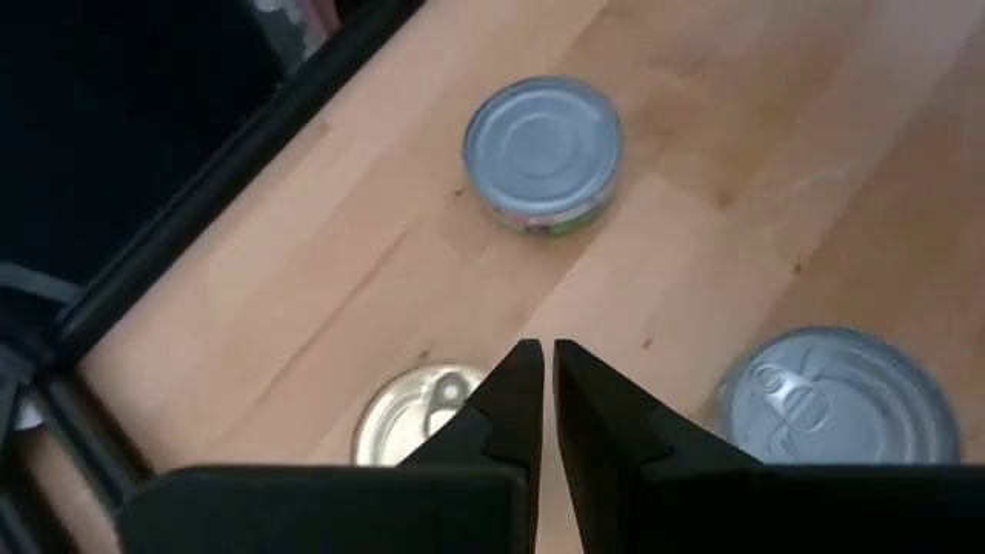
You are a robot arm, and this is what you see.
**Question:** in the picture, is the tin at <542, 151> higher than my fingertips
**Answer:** Yes

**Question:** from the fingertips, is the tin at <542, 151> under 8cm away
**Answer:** No

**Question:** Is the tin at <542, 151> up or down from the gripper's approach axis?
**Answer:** Up

